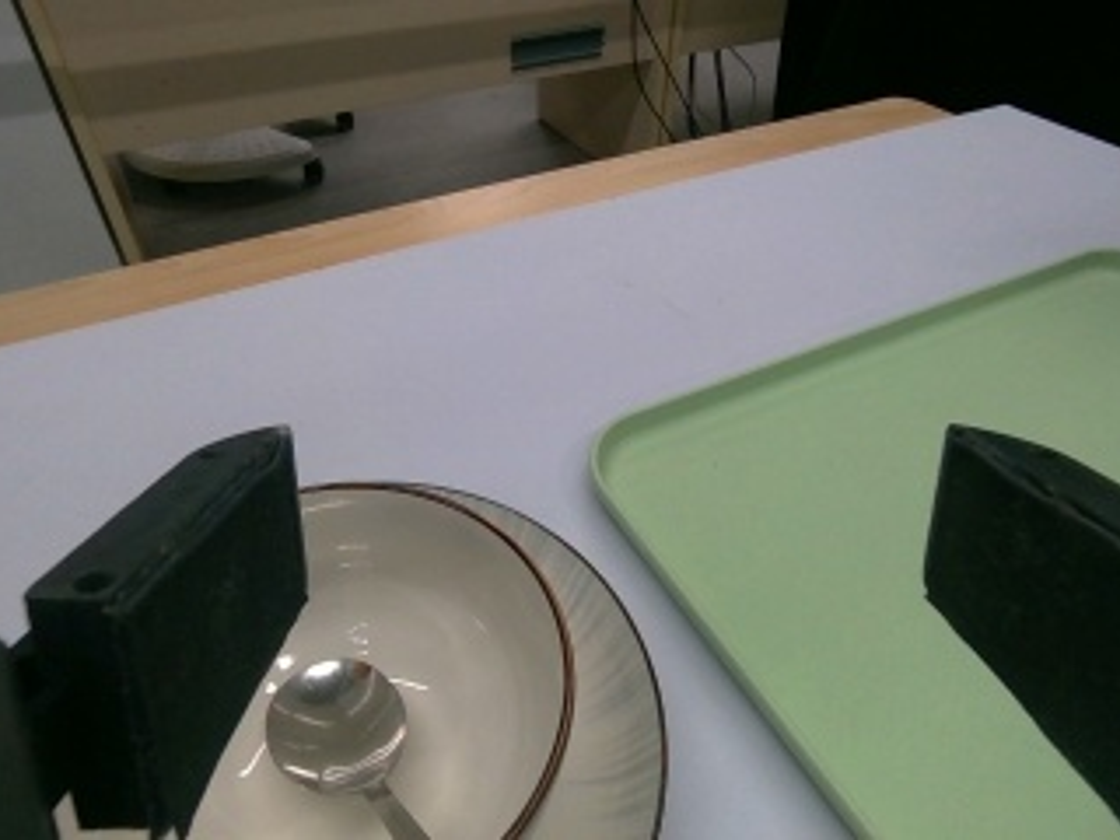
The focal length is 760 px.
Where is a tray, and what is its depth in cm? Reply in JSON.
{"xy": [915, 404], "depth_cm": 34.9}
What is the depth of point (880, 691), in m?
0.243
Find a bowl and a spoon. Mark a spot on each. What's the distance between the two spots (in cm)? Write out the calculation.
Bowl: at (449, 607), depth ≈ 21.0 cm
Spoon: at (334, 722), depth ≈ 20.3 cm
Offset in the image plane ≈ 4.2 cm
Depth offset = 21.0 − 20.3 = 0.7 cm
Distance = √(offset in the image plane² + depth offset²) = √(4.2² + 0.7²) = 4.3 cm
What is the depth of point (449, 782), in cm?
19.8
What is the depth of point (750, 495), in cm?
30.5
